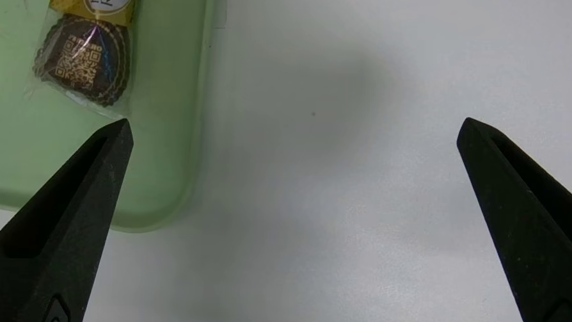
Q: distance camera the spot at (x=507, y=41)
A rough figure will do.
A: Approximately 8in.
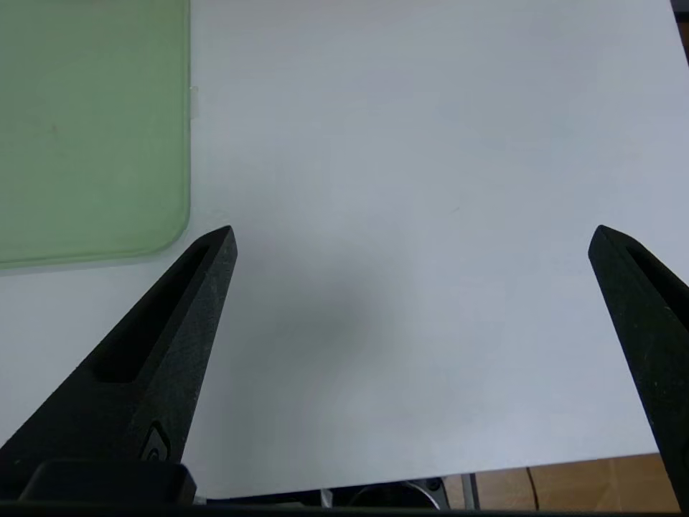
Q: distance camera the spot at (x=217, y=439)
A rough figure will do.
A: Approximately 12in.
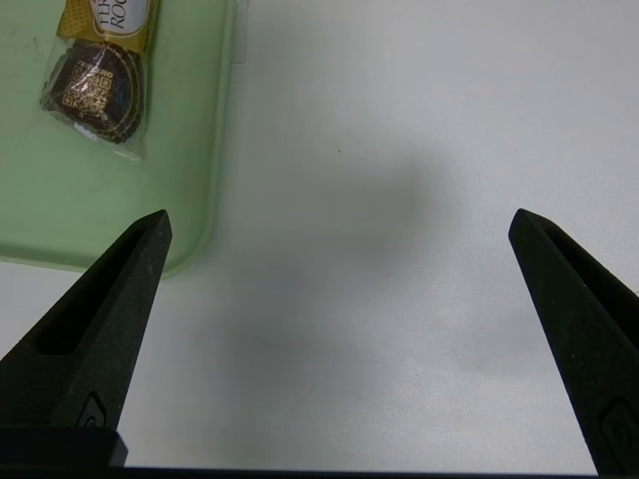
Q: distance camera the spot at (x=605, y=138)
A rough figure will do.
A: Approximately 8in.
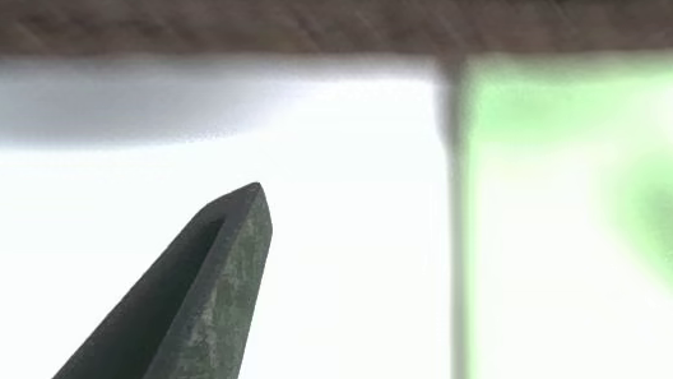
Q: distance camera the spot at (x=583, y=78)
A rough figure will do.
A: Approximately 13in.
